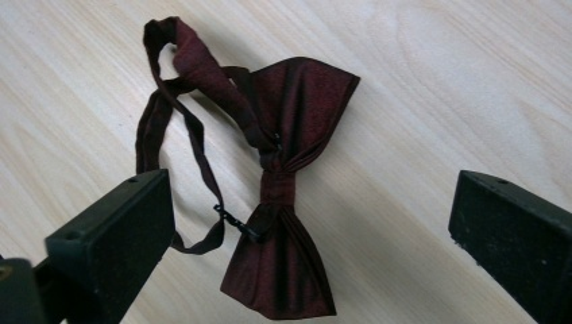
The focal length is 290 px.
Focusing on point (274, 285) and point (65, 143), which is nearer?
point (274, 285)

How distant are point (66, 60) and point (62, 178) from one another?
72 mm

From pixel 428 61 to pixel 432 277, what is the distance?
102 mm

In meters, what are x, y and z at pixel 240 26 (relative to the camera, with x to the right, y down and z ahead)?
(-0.024, -0.072, 0.156)

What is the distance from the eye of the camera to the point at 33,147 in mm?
179

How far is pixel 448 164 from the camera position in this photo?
13.6 centimetres

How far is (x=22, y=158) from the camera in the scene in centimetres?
18.0

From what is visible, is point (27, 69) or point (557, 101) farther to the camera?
point (27, 69)

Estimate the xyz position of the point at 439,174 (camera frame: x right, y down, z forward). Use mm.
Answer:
(72, 6, 137)

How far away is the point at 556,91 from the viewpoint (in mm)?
129

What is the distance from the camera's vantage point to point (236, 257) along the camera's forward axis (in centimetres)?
14.6

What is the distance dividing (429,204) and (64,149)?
206 millimetres

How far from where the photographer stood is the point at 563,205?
128 mm

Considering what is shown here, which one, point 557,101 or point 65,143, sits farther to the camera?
point 65,143

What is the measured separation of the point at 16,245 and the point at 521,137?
28.3cm

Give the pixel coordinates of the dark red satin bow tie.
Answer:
(283, 196)

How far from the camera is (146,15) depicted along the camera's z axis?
166mm

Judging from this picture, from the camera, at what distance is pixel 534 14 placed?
130 mm
